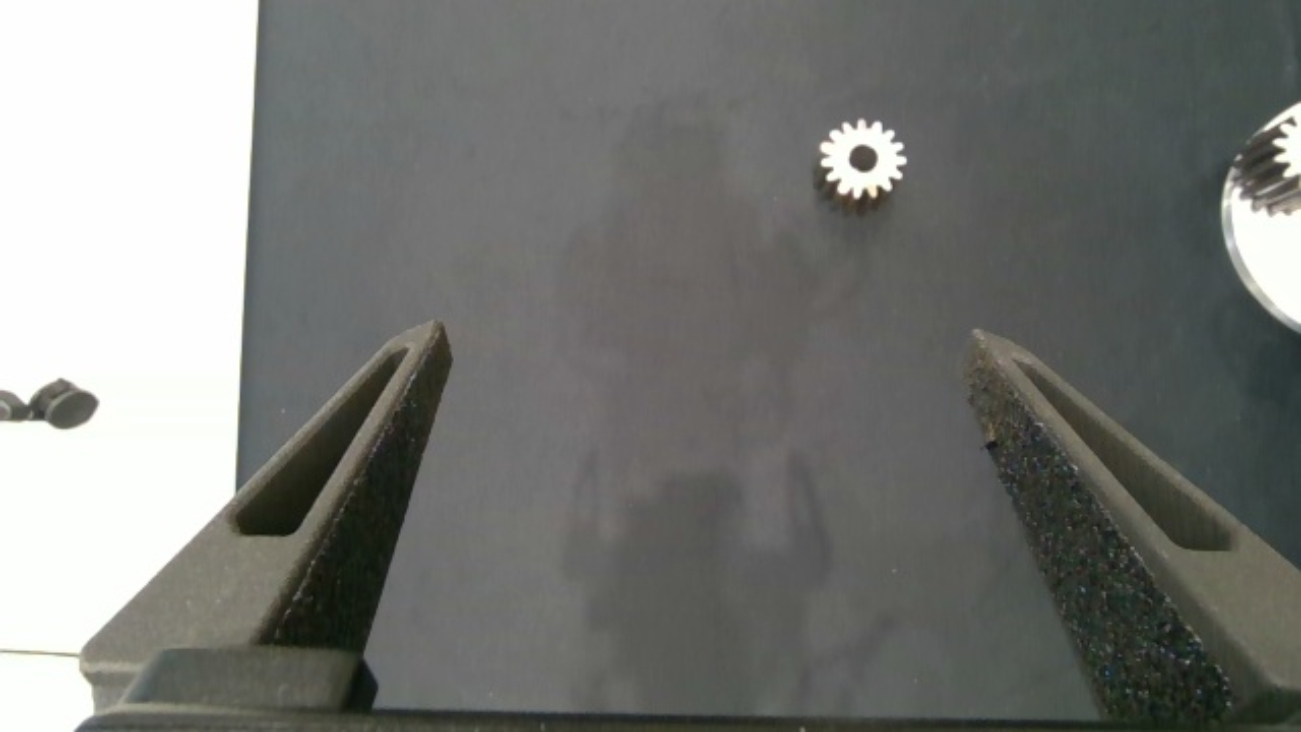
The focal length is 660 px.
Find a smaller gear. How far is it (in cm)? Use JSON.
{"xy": [860, 169], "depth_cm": 34.5}
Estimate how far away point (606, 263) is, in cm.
36.4
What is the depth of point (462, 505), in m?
0.354
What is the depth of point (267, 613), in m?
0.066
